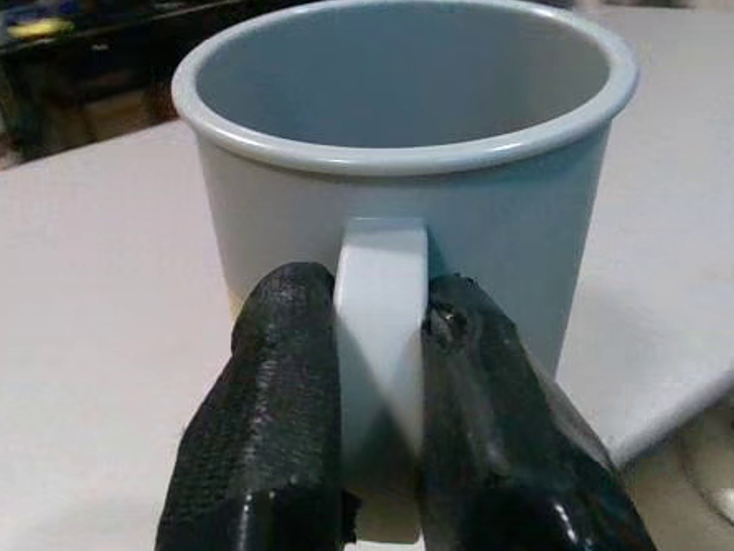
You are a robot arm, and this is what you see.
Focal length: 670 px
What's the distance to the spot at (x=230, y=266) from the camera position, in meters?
0.12 m
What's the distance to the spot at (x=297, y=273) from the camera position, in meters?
0.09 m
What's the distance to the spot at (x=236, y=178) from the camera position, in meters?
0.10 m
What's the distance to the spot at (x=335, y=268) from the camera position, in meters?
0.10 m
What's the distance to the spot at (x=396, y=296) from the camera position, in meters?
0.08 m
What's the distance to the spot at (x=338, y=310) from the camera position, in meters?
0.08 m
